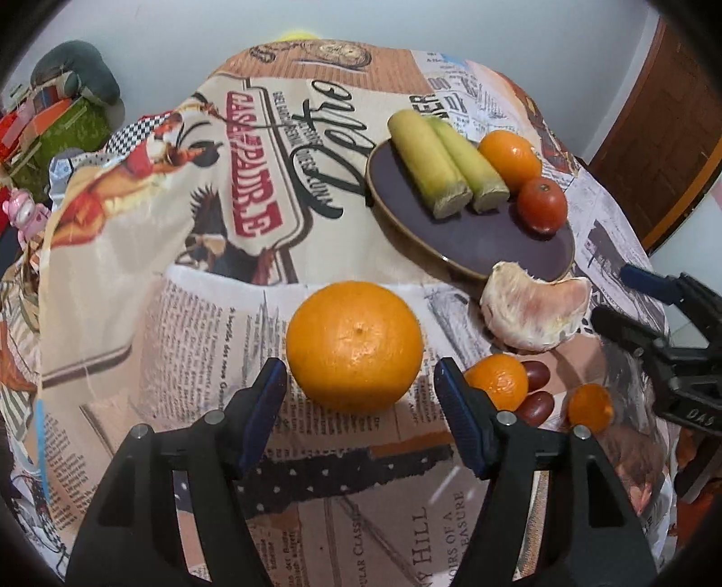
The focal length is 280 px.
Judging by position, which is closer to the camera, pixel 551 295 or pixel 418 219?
pixel 551 295

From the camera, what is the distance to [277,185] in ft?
0.67

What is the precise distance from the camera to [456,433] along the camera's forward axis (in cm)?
8.2

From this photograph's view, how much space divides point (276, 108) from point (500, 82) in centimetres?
42.8

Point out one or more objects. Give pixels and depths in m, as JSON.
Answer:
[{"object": "large orange", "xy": [354, 346], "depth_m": 0.107}]

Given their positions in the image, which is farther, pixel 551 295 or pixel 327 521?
pixel 551 295

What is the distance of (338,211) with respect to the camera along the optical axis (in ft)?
0.63

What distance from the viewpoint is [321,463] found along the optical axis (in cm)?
11.4

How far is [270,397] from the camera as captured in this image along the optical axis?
0.09 m

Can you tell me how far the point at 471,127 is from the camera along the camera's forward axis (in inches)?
11.74

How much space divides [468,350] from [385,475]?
8.5 centimetres

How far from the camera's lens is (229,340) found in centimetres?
13.6

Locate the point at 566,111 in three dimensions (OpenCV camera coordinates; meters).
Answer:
(1.347, -1.179, 1.151)

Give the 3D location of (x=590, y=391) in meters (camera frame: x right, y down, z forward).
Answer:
(0.142, 0.062, 0.120)

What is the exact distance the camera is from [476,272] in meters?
0.16

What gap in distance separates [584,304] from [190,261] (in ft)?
0.88

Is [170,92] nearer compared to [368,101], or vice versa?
[368,101]

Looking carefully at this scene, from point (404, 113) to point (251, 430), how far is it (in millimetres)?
250
